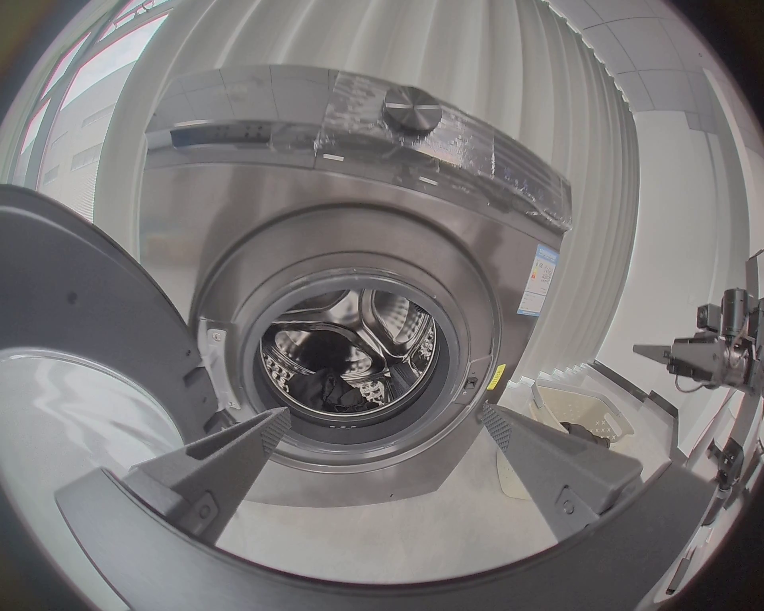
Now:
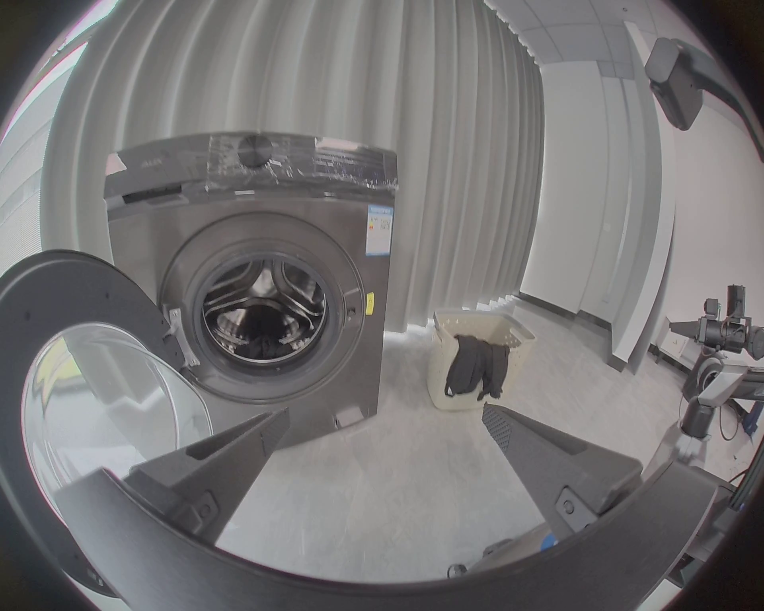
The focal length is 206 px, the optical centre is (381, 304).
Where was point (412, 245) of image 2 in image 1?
hidden
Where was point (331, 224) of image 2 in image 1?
[492, 260]
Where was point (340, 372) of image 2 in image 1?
[423, 451]
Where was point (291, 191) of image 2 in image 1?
[455, 193]
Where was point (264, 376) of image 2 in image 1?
[326, 438]
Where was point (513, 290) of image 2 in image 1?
[589, 357]
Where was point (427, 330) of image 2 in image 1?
hidden
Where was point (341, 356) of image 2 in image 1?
[433, 433]
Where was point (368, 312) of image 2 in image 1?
[489, 387]
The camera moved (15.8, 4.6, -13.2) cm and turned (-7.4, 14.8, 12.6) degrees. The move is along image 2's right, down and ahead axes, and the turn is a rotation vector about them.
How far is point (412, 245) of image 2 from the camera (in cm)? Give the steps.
Match in image 1: hidden, so can't triangulate
Depth ≈ 106.0 cm
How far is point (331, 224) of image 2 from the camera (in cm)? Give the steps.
Match in image 1: (492, 260)
Lens distortion: too large to triangulate
Depth ≈ 39.0 cm
